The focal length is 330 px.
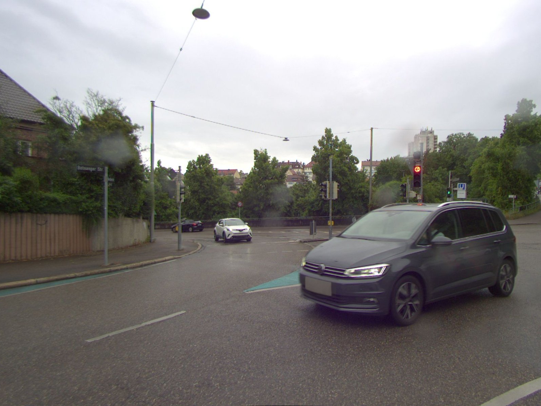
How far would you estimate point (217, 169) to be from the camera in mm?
48227

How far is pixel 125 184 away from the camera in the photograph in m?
16.1

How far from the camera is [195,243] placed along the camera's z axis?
18643 millimetres

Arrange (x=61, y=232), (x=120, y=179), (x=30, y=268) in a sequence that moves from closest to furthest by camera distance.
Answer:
(x=30, y=268), (x=61, y=232), (x=120, y=179)

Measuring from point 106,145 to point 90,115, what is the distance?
1.32 metres

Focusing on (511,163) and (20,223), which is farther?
(511,163)

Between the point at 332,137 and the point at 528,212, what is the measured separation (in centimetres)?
2037

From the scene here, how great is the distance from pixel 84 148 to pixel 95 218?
3.18m

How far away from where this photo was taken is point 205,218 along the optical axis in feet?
152

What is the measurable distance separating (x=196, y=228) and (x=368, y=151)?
67.9 ft

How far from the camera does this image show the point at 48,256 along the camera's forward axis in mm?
12169

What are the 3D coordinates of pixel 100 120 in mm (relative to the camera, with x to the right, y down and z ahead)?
(-7589, -3537, 15304)

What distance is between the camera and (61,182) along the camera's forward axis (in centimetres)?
2083

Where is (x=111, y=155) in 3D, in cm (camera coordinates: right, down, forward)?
(-680, -194, 1455)

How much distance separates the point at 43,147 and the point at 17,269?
44.5 feet

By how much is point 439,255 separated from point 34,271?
31.8ft

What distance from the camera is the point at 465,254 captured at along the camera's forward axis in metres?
5.06

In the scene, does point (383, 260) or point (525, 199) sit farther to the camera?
point (525, 199)

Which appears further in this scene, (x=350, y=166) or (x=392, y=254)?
(x=350, y=166)

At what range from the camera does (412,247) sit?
185 inches

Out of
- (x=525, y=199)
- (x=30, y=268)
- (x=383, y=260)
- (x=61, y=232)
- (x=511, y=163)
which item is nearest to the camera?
(x=383, y=260)

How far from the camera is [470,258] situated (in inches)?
202

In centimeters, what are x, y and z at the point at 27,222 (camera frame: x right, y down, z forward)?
(-846, 66, 1197)
